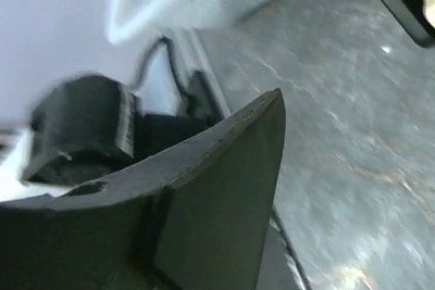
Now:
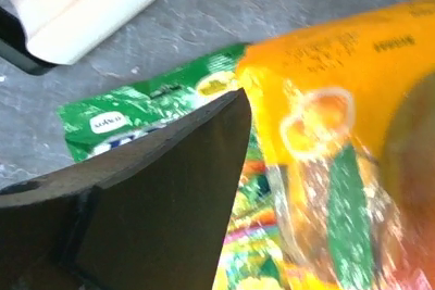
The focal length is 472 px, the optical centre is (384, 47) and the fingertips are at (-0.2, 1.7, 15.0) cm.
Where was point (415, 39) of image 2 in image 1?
out of view
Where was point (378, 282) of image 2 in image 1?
out of view
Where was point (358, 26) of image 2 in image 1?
out of view
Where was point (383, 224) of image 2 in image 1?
out of view
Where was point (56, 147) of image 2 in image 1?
[425, 131]
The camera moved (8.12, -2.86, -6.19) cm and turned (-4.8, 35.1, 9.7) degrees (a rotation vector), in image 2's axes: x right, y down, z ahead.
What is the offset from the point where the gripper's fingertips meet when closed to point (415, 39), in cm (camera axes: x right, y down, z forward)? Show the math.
In image 1: out of view, so can't triangulate
Depth ≈ 17.8 cm
Right of the camera = (x - centre x) * depth / focal length = (415 - 384) * 17.8 / 472 = 1.2 cm
Down from the camera = (y - centre y) * depth / focal length = (39 - 47) * 17.8 / 472 = -0.3 cm
Offset = (right, down, depth) - fingertips = (1.2, -0.3, 17.8) - (-0.2, 1.7, 15.0) = (1.4, -2.0, 2.8) cm
Between the fingers? no
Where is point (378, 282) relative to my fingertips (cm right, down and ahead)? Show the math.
In image 1: out of view, so can't triangulate
Depth ≈ 17.3 cm
Right of the camera = (x - centre x) * depth / focal length = (378 - 384) * 17.3 / 472 = -0.2 cm
Down from the camera = (y - centre y) * depth / focal length = (282 - 47) * 17.3 / 472 = 8.6 cm
Offset = (right, down, depth) - fingertips = (-0.2, 8.6, 17.3) - (-0.2, 1.7, 15.0) = (0.0, 6.9, 2.3) cm
Between the fingers? no
